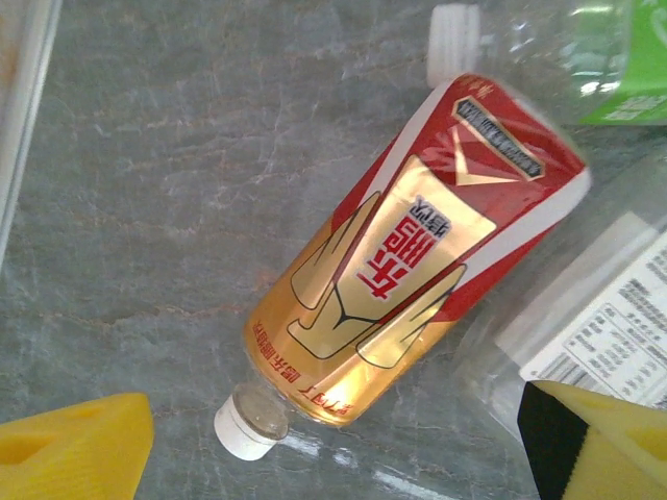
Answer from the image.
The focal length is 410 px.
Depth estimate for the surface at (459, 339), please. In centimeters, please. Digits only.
20.2
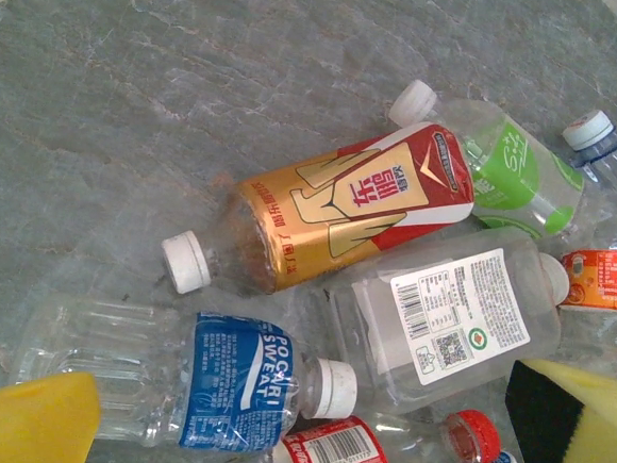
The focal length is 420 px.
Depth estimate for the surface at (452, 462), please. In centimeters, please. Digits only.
26.4
